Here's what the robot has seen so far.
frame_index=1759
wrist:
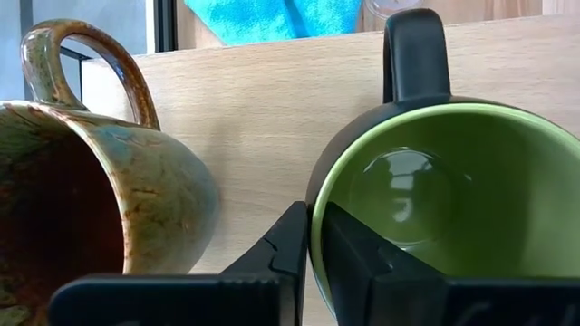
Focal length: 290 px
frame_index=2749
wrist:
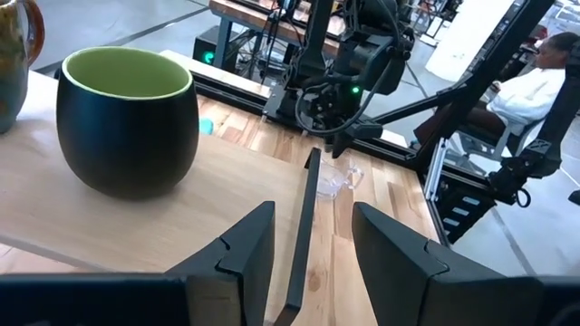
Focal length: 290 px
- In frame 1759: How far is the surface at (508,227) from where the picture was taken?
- 12 centimetres
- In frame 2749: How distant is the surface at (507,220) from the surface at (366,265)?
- 300 centimetres
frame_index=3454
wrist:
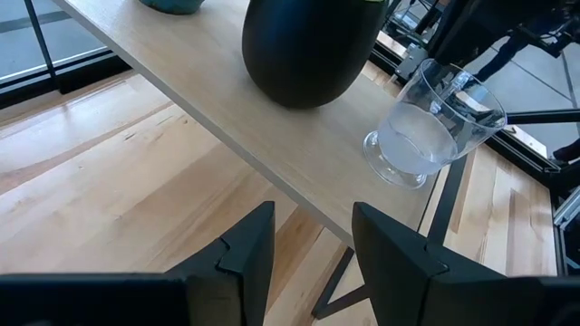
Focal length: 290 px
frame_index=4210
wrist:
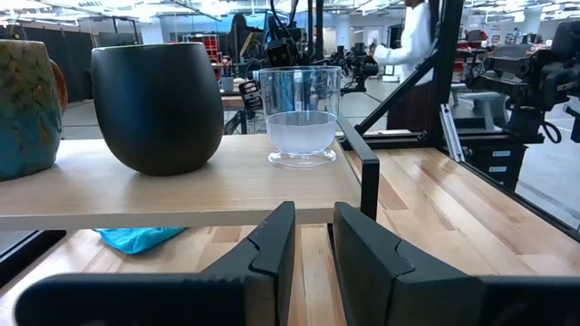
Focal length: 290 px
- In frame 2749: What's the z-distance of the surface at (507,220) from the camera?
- 245 centimetres
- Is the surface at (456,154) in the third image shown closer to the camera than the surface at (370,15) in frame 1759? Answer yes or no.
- yes
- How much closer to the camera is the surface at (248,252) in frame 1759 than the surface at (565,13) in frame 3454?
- 13 centimetres
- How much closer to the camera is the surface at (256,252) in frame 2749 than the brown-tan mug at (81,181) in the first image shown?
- 10 centimetres
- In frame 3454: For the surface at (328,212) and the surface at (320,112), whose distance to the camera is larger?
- the surface at (320,112)
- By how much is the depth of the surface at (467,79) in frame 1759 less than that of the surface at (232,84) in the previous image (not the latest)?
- 8 centimetres
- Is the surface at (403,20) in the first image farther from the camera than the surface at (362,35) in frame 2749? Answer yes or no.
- no
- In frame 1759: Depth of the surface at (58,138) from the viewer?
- 13 centimetres
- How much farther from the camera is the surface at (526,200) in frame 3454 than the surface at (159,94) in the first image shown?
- 36 centimetres
